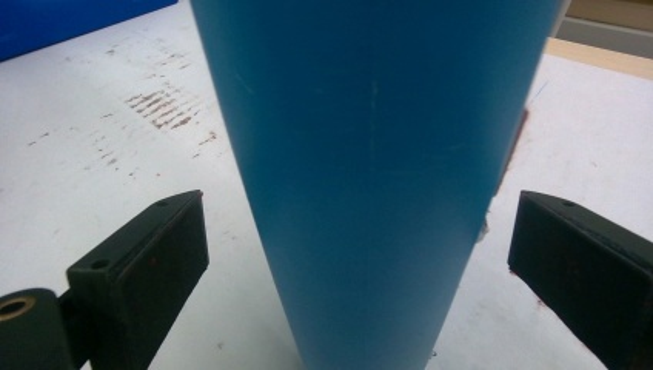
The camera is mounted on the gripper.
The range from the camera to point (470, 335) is 163 millimetres.
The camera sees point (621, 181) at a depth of 216 millimetres.
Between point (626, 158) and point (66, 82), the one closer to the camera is point (626, 158).
